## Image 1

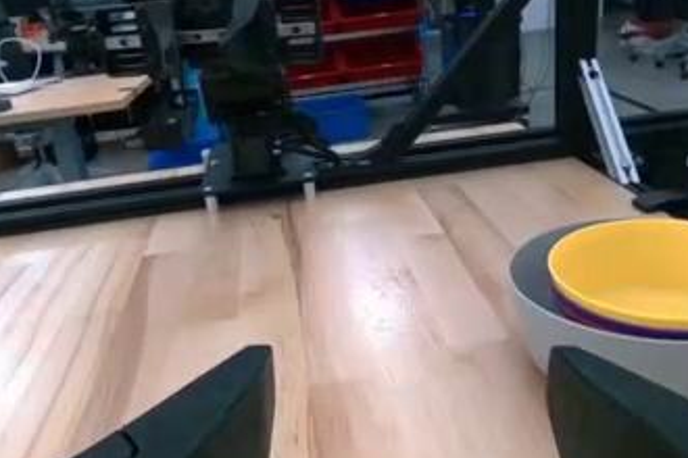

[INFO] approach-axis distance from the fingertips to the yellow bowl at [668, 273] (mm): 276
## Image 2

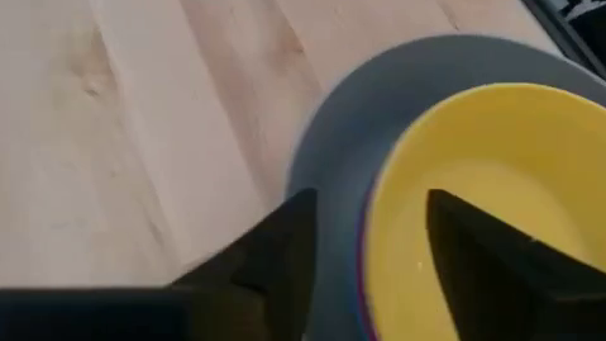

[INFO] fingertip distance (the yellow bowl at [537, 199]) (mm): 81
